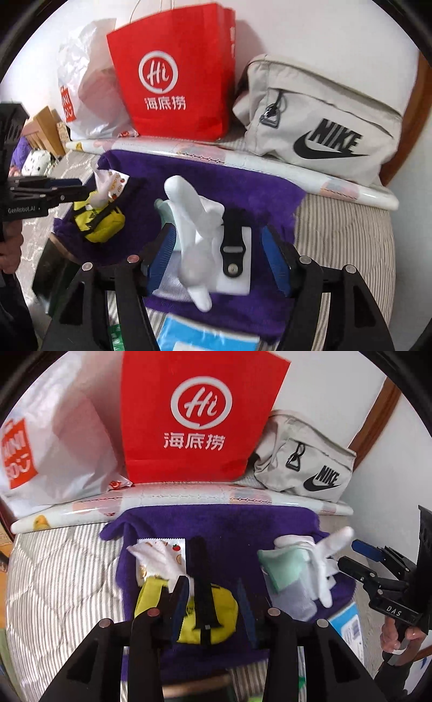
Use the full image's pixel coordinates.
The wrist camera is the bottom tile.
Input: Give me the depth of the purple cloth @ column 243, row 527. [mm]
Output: It's 264 mm away.
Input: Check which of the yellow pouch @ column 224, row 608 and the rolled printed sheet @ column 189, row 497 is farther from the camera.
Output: It would be the rolled printed sheet.
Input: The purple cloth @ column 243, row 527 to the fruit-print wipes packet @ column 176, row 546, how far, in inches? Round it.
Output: Around 5 in, point to point.
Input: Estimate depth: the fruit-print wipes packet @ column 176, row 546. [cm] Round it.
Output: Depth: 21 cm.
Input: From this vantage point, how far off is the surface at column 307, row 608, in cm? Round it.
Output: The surface at column 307, row 608 sits about 20 cm away.
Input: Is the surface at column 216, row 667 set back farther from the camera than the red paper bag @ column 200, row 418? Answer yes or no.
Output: no
